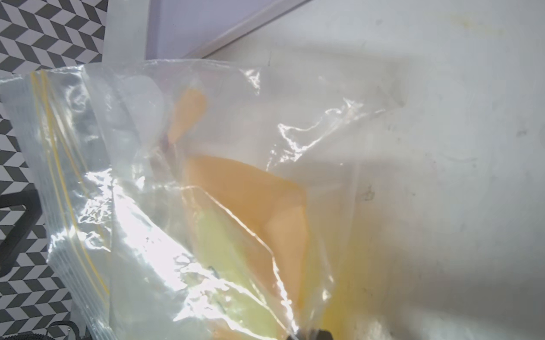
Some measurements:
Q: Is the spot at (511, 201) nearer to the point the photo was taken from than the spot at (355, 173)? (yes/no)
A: yes
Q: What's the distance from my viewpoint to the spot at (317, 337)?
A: Somewhere near 3.3 inches.
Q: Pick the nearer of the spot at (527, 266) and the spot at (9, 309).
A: Going with the spot at (527, 266).
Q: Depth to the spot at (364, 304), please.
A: Roughly 4.2 inches from the viewpoint.
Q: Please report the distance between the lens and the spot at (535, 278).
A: Close to 2.8 inches.
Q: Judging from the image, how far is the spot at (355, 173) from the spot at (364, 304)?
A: approx 1.8 inches
